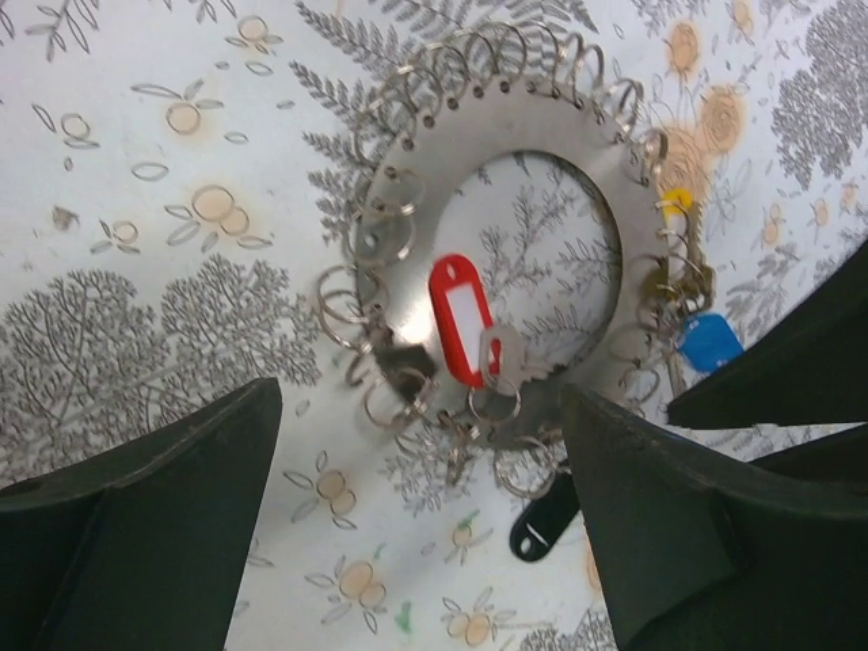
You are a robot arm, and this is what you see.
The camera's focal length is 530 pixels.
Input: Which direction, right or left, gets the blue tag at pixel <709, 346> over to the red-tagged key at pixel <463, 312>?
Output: left
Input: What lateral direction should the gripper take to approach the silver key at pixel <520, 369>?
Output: right
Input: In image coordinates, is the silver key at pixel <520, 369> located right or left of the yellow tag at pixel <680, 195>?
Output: left
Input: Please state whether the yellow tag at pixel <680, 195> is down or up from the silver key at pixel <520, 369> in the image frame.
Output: up
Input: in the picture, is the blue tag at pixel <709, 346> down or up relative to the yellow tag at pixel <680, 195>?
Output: down
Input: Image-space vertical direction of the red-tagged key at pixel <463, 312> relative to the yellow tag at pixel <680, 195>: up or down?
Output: down
